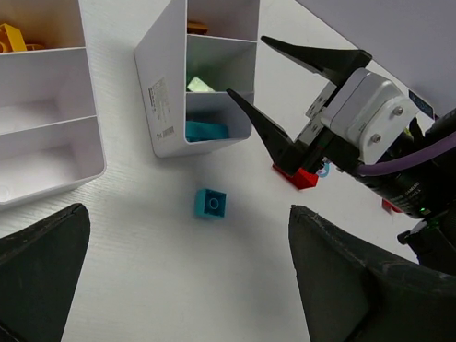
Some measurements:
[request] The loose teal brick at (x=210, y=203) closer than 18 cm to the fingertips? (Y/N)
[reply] N.
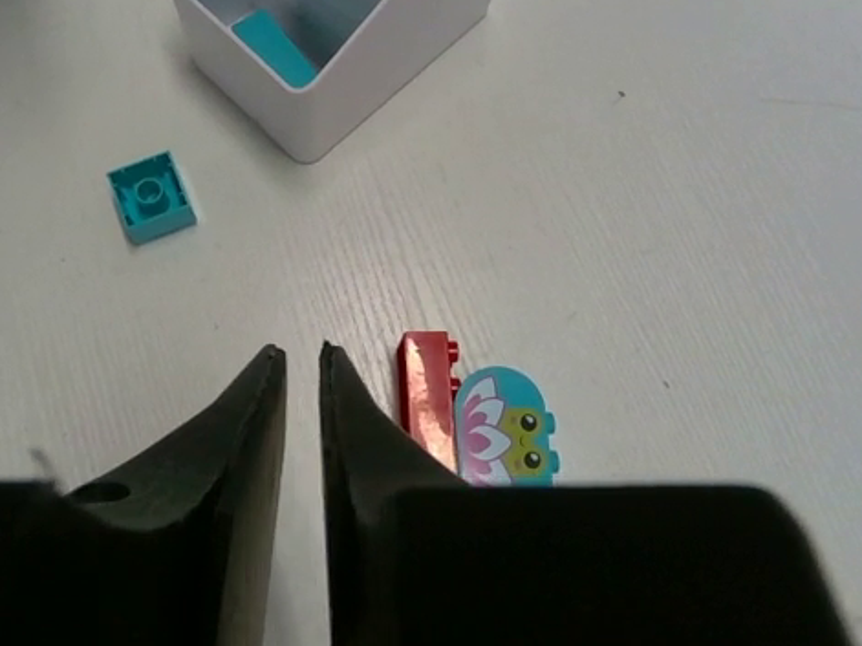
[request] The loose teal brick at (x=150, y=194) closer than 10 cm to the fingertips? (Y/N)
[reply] N.
